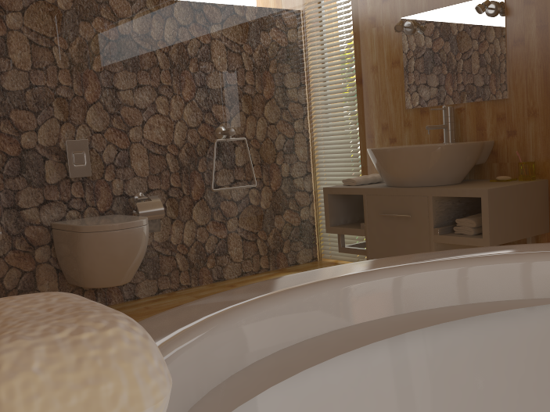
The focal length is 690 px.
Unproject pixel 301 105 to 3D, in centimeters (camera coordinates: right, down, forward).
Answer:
(18, -68, 471)

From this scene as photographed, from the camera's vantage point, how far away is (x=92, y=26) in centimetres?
383

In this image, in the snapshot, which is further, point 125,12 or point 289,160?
point 289,160

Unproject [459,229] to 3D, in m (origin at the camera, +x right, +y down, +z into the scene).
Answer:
(0.89, 0.11, 3.32)

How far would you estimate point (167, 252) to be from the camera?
413 centimetres

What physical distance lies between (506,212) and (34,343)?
10.2ft

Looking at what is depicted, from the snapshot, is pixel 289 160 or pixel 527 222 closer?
pixel 527 222

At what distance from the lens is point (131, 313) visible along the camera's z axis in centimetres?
372

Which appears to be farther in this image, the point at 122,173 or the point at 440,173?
the point at 122,173

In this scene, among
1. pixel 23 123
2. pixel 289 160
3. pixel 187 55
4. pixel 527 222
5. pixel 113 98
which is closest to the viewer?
pixel 527 222

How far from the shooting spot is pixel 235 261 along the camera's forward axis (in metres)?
4.42

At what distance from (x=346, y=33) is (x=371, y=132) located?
0.65 meters

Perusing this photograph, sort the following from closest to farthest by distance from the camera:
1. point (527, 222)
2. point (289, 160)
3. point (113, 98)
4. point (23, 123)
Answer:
point (527, 222) < point (23, 123) < point (113, 98) < point (289, 160)

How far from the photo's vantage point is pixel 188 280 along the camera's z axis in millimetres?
4217

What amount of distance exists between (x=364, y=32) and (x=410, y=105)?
0.59 metres

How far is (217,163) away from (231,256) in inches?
23.4

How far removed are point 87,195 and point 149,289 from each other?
0.66 m

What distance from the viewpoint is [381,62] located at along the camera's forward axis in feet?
13.8

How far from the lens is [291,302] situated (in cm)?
71

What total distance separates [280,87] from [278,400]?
4.04 m

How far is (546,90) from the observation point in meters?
3.35

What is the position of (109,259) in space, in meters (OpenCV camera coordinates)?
(-0.81, 0.27, 3.44)

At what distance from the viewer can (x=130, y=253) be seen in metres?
3.48
